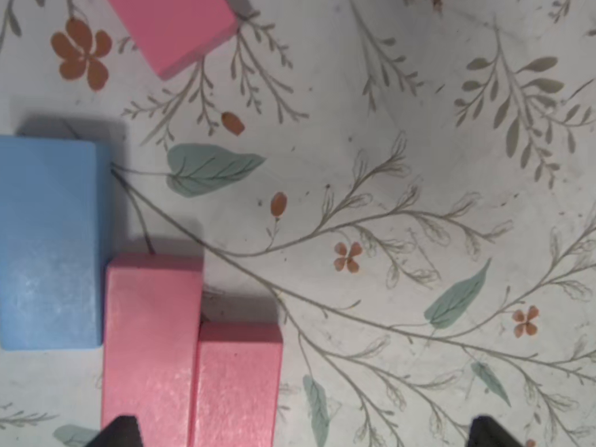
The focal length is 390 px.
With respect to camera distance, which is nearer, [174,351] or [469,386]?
[174,351]

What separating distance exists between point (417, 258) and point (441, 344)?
0.038m

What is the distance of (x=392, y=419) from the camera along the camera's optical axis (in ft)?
0.539

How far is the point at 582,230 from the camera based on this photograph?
16.4 cm

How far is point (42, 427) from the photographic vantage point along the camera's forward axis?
14.0cm

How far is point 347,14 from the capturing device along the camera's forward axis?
132 mm

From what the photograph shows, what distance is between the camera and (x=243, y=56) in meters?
0.129

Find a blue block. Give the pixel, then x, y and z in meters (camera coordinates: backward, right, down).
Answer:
(44, 240), at (-0.115, -0.075, 0.005)

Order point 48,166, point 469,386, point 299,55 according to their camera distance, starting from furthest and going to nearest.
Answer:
1. point 469,386
2. point 299,55
3. point 48,166

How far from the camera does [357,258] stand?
14.9cm

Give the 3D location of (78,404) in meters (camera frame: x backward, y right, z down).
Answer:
(-0.141, -0.079, 0.060)

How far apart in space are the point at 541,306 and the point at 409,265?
0.066 m

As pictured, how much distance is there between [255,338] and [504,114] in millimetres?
123

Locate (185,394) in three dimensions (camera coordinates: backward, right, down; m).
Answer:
(-0.133, -0.038, 0.054)

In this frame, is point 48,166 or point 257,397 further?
point 257,397

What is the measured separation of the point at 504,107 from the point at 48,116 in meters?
0.161

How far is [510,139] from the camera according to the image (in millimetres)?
151

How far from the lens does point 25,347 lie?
12.1cm
